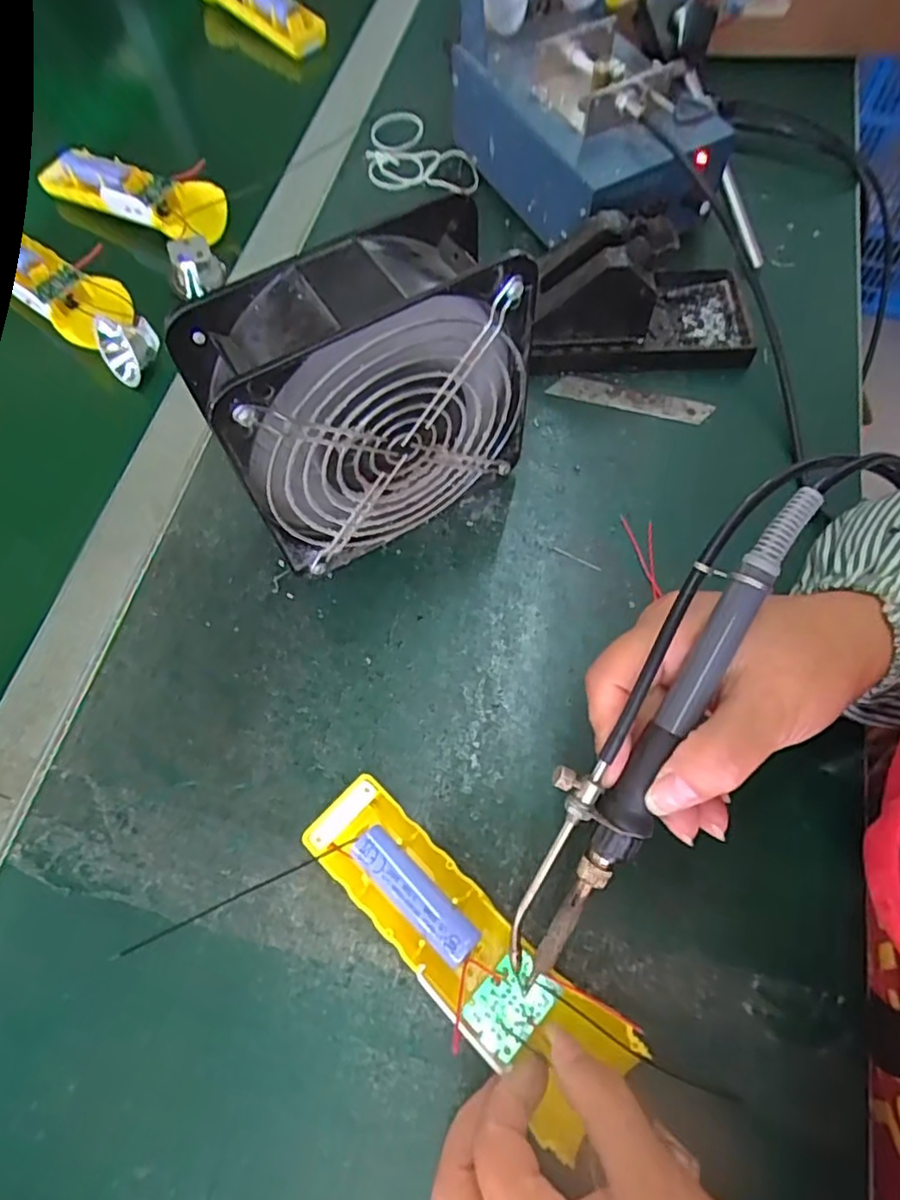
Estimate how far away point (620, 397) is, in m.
0.415
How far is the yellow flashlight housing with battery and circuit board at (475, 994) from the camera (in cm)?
27.1
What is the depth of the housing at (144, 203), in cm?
50.0
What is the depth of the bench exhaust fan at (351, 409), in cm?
32.2
